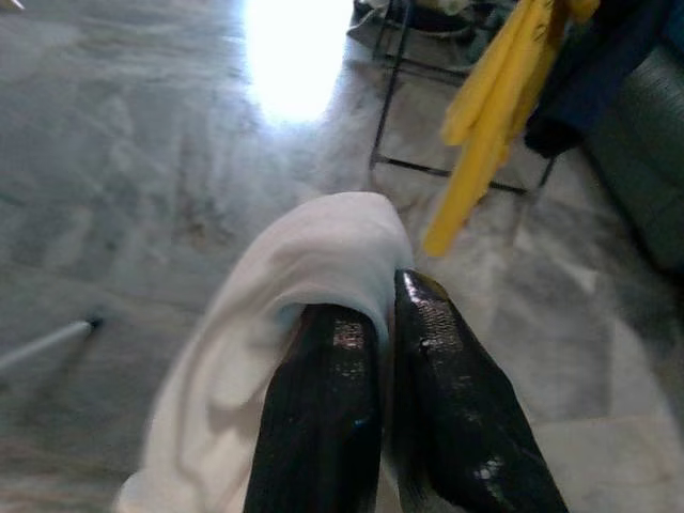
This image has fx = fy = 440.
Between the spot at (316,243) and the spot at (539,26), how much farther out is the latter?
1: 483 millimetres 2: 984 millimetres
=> 1
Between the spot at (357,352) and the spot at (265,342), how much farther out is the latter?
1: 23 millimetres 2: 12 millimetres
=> 1
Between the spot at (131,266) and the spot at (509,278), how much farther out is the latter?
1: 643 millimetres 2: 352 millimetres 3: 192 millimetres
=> 3
